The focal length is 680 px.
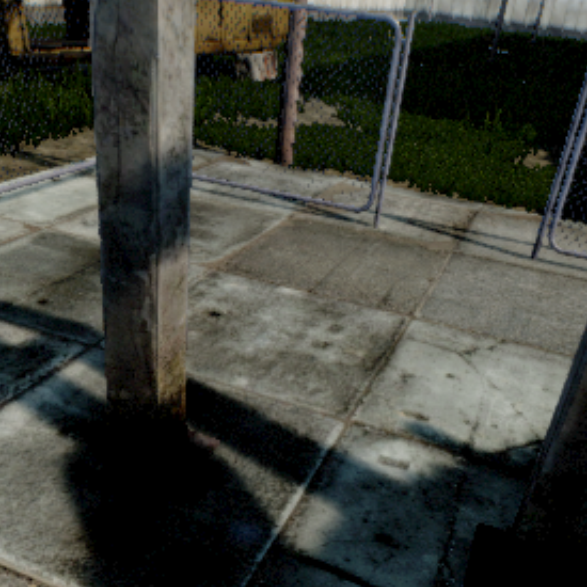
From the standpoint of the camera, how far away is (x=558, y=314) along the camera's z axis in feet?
21.1

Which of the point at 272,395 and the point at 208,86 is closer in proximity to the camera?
the point at 272,395

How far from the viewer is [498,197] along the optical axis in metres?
10.6

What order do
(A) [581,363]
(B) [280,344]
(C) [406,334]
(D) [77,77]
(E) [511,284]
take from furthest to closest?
(D) [77,77]
(E) [511,284]
(C) [406,334]
(B) [280,344]
(A) [581,363]

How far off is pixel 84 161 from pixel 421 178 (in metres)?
4.96

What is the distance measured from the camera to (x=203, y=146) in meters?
12.4

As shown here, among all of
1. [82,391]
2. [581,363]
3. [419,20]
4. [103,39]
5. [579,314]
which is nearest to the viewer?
[581,363]

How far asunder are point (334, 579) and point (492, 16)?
79.0 metres

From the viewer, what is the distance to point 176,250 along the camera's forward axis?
130 inches

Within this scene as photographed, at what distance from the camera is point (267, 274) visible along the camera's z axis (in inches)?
261

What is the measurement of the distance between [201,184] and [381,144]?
8.42ft

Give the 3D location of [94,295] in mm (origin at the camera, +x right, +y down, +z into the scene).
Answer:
(-1675, 58, 5772)

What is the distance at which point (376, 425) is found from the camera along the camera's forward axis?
4.36 meters

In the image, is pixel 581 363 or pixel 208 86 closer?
pixel 581 363

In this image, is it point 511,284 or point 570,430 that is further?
point 511,284

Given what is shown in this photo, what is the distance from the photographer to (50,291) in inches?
227

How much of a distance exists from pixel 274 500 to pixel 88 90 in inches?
467

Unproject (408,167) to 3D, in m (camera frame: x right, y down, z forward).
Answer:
(1.86, -1.94, 11.70)

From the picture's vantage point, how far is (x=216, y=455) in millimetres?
3878

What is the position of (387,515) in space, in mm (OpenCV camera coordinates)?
(504, 1209, 3543)

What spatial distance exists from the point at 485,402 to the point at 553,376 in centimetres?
81

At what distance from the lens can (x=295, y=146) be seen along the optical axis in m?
11.9

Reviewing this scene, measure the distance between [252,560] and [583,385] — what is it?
168 centimetres
